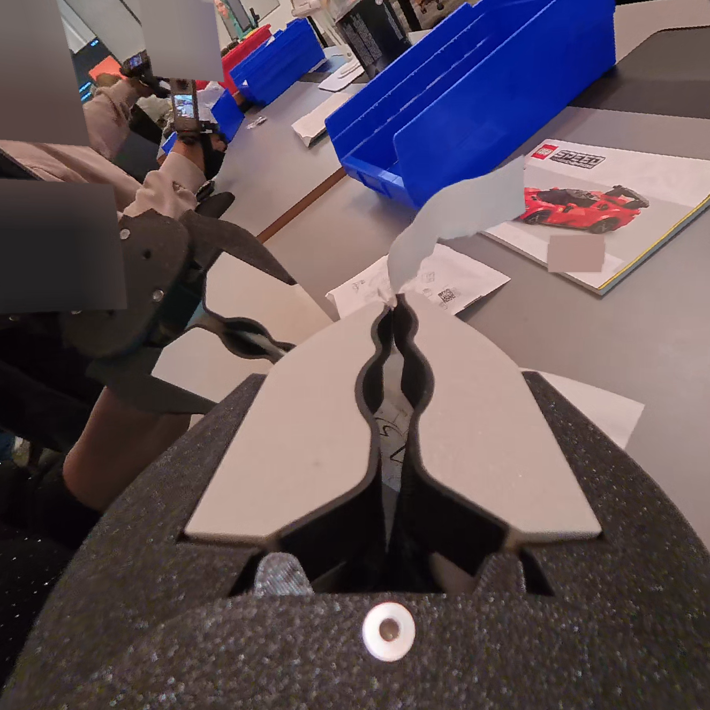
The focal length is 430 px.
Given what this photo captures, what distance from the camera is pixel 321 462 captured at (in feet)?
0.25

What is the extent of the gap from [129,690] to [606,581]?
0.190ft

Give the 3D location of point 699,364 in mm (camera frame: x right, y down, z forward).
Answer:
(189, 4, 218)

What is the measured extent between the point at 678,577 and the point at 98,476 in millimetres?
375

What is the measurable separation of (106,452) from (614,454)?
0.35m

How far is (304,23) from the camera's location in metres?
1.37

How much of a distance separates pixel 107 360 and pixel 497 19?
25.18 inches

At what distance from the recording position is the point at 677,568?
5.7 centimetres

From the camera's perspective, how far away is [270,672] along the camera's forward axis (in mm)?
49

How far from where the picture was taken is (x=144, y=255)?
0.683ft

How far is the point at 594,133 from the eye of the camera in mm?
386

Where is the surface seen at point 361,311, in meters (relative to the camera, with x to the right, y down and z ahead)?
(0.003, -0.012, 0.117)

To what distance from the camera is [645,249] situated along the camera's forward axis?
0.27 m

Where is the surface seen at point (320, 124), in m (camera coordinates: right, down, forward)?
(-0.064, -0.469, 0.858)

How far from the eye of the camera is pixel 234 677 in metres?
0.05

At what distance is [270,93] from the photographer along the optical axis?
145.0cm
